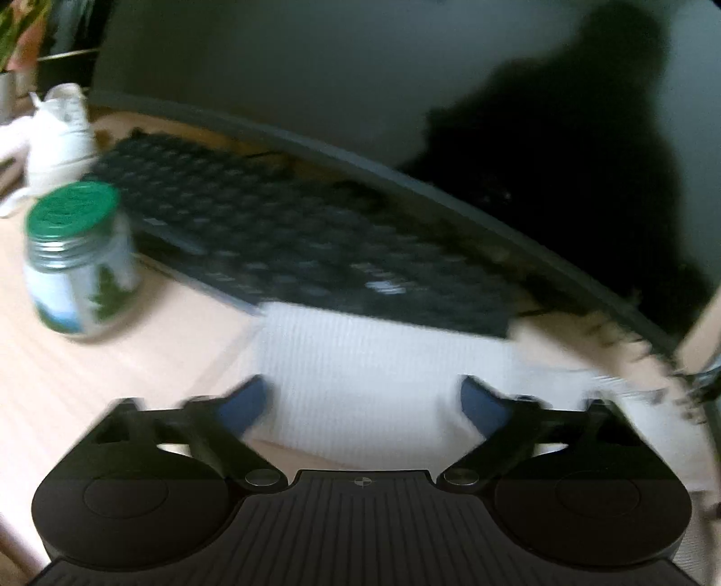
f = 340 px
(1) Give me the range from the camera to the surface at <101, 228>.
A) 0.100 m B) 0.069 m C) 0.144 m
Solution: C) 0.144 m
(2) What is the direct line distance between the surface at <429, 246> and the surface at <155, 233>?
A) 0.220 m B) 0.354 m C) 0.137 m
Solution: A) 0.220 m
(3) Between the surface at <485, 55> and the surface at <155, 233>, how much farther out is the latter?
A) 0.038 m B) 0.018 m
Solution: A) 0.038 m
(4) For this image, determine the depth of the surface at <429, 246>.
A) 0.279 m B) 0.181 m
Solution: A) 0.279 m
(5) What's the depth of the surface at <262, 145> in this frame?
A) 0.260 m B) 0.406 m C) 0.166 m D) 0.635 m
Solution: A) 0.260 m
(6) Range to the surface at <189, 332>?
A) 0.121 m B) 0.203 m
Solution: B) 0.203 m
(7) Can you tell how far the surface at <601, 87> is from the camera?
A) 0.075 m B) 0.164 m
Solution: B) 0.164 m
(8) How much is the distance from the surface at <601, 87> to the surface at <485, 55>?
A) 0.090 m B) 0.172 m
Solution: A) 0.090 m
